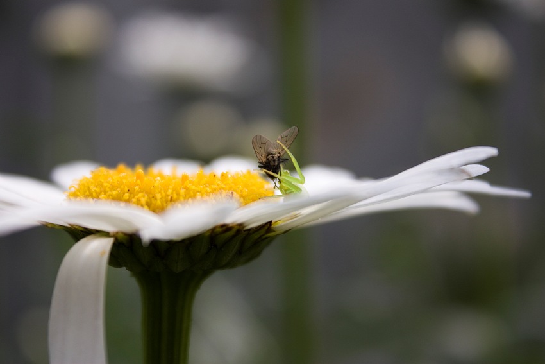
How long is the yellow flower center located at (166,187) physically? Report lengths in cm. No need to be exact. 2
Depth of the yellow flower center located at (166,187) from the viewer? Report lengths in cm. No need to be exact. 9
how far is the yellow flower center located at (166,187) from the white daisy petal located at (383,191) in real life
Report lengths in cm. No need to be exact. 2
